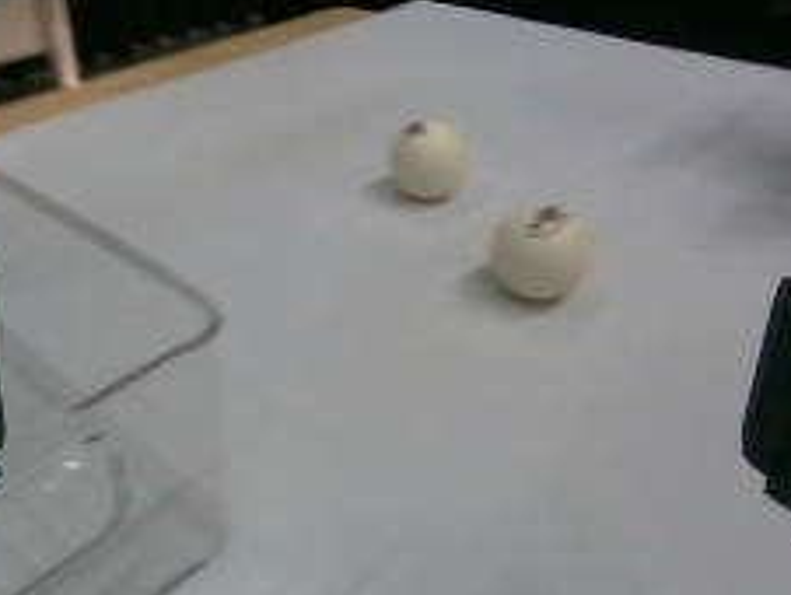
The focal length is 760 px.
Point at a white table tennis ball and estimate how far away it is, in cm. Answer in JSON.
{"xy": [540, 243], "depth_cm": 30.0}
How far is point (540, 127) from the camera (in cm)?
47.9
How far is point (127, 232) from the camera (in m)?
0.37
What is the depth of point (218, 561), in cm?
21.7
